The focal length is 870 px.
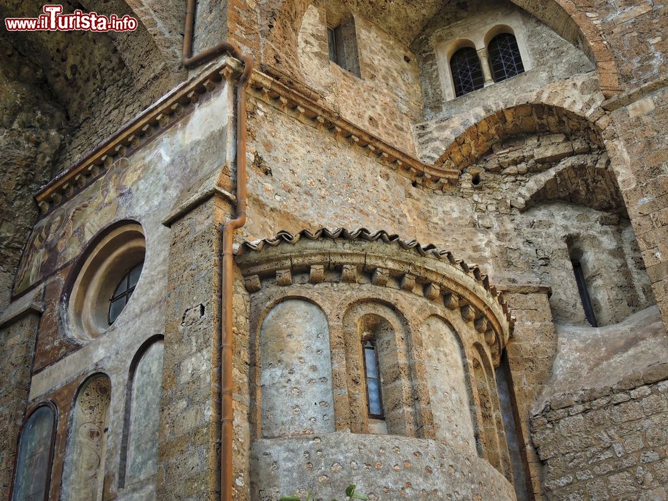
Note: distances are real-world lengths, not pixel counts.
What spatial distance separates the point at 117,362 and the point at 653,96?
8.00m

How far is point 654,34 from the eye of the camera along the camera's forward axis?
494 inches

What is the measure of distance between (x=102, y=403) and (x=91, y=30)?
598 cm

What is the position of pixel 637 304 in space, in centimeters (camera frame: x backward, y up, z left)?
(-1216, -75, -424)

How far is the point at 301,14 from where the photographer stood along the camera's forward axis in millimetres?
13750

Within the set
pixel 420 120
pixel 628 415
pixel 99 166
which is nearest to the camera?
pixel 628 415

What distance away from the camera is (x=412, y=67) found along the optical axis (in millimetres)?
15445

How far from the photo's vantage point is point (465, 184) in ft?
45.1

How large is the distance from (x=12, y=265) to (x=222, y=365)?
19.0 feet

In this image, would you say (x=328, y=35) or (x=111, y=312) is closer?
(x=111, y=312)

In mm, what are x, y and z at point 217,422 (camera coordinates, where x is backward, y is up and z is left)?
(-8344, -1650, 1118)

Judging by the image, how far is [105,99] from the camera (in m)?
13.6

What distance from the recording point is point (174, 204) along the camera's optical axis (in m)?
10.6

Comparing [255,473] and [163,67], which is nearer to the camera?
[255,473]

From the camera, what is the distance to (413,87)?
49.5ft

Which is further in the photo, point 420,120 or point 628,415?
point 420,120

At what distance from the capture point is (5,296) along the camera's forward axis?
1274 cm

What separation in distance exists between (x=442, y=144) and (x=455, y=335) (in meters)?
4.41

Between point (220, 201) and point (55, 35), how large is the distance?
5.71 meters

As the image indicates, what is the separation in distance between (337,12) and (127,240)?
5883mm

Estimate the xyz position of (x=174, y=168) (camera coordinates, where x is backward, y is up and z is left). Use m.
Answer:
(-11.03, 1.05, 2.03)

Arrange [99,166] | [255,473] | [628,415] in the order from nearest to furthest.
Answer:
[255,473] < [628,415] < [99,166]

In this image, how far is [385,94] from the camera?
14320 mm
